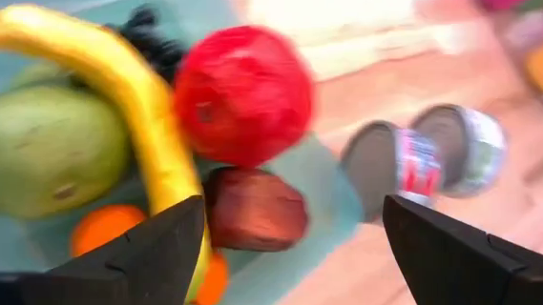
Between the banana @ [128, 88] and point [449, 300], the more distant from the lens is the banana @ [128, 88].
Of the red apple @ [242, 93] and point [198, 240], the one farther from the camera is the red apple @ [242, 93].
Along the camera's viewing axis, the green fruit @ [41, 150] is 6.0 in out.
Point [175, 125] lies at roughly 7.1 in from the camera.
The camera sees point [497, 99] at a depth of 16.6 in.
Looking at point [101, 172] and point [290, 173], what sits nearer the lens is point [101, 172].
